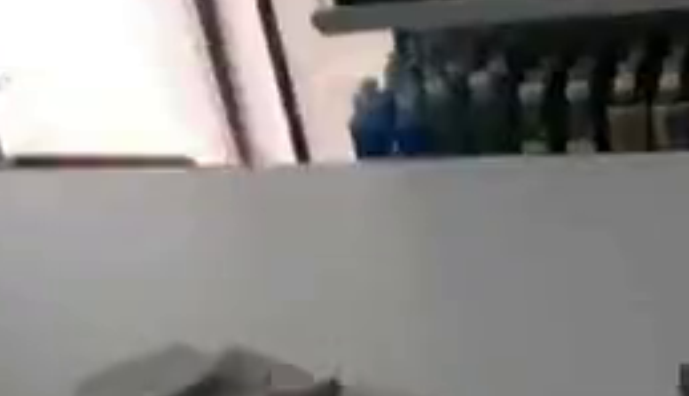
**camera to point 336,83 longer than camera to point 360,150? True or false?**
true

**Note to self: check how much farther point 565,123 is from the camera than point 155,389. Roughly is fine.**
~1.0 meters

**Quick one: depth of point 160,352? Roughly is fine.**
~0.4 meters

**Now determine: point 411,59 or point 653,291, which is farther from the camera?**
point 411,59

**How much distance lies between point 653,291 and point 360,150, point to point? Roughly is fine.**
~1.1 meters

